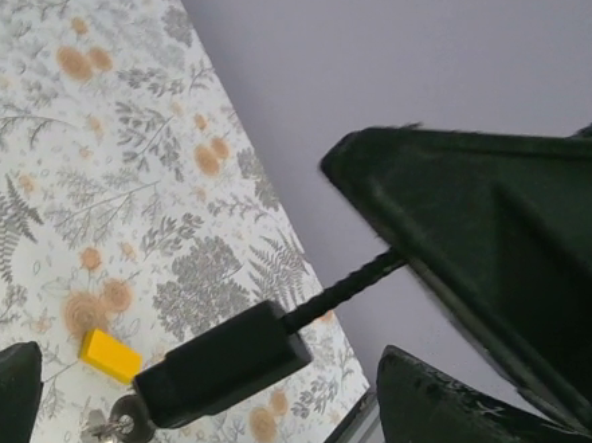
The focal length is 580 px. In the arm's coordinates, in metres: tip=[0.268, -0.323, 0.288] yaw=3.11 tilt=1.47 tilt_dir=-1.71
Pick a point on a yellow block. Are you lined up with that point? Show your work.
Yellow block: pixel (104, 352)
Spot straight below the gripper: (203, 356)
Error right in the image ≈ 0.139 m, after correcting for the viewing angle (in raw pixels, the point is left of the landing spot)
Error up in the image ≈ 0.131 m
Image right, in the arm's axes = (cos(yaw), sin(yaw)) = (cos(3.11), sin(3.11)) = (-1.000, 0.032)
Image up, in the arm's axes = (-sin(yaw), cos(yaw)) = (-0.032, -1.000)
Move = error right × image right + error up × image up = 0.139 × (-1.000, 0.032) + 0.131 × (-0.032, -1.000) = (-0.143, -0.127) m
Goal = tip + move = (0.268, -0.323) + (-0.143, -0.127) = (0.125, -0.450) m
Length of the move = √((-0.143)² + (-0.127)²) = 0.191 m
Lined up (within 0.02 m)? 0.191 ≥ 0.02, so no
